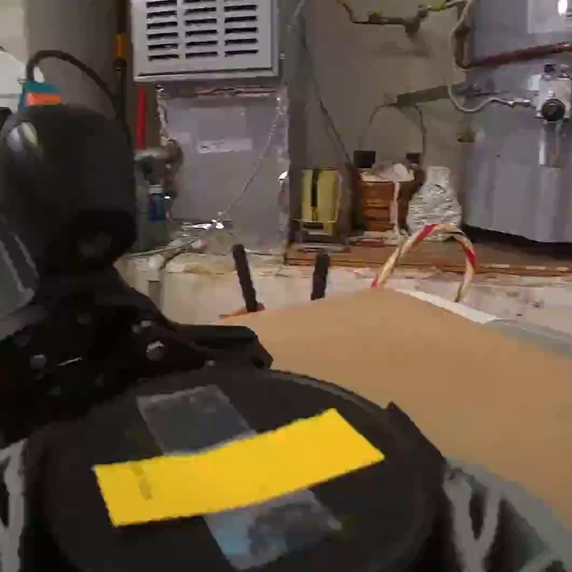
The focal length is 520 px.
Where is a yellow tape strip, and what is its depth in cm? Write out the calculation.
Location: (234, 479)
Endpoints: (104, 502), (366, 439)
Apparent span = sqrt((366 - 104)^2 + (502 - 439)^2) = 269 px
Actual span: about 4.9 cm
Depth = focal length * actual span / apparent span = 520 * 4.9 / 269 = 9.5 cm
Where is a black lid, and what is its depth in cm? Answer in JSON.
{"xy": [256, 539], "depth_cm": 7.6}
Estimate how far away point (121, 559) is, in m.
0.073
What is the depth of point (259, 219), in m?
1.449
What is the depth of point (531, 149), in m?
1.265
